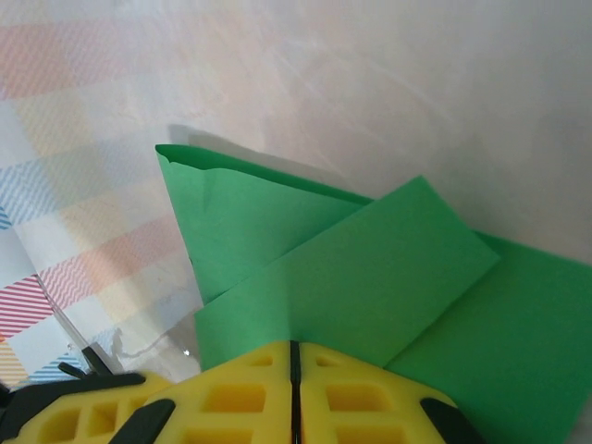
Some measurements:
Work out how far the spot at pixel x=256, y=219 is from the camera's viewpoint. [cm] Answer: 8.2 cm
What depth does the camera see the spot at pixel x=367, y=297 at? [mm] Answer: 66 mm
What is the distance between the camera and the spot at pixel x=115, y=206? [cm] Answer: 14.8 cm
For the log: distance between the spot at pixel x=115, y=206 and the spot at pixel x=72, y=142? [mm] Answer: 35 mm
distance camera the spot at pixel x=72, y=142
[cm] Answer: 15.3 cm
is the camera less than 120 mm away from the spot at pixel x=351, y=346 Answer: yes
